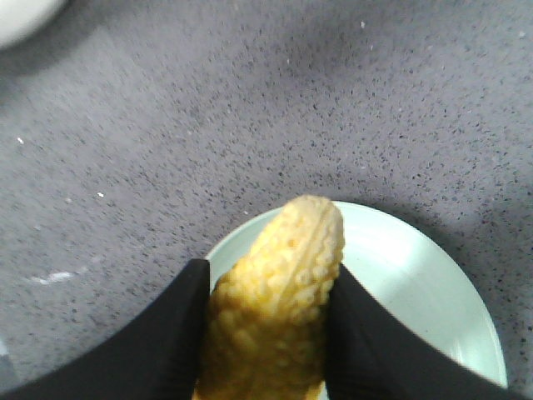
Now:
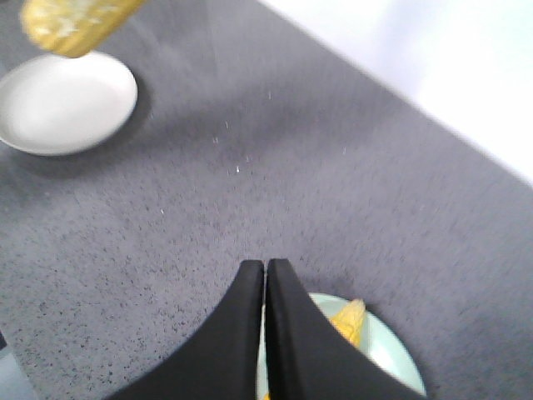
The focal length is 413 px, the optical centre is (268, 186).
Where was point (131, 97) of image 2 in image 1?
out of view
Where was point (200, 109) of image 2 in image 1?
out of view
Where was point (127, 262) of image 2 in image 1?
[84, 172]
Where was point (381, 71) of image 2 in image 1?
out of view
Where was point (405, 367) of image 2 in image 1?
[465, 310]
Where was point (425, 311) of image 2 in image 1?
[512, 213]
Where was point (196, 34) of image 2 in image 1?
out of view
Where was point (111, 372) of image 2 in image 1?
[72, 311]
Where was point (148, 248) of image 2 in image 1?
[107, 152]
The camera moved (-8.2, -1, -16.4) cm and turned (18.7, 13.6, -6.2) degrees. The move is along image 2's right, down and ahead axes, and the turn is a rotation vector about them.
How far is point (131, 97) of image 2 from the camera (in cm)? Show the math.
In image 1: out of view, so can't triangulate
Depth by eye ≈ 57.4 cm
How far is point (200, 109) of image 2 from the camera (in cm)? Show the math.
In image 1: out of view, so can't triangulate
Depth by eye ≈ 60.1 cm
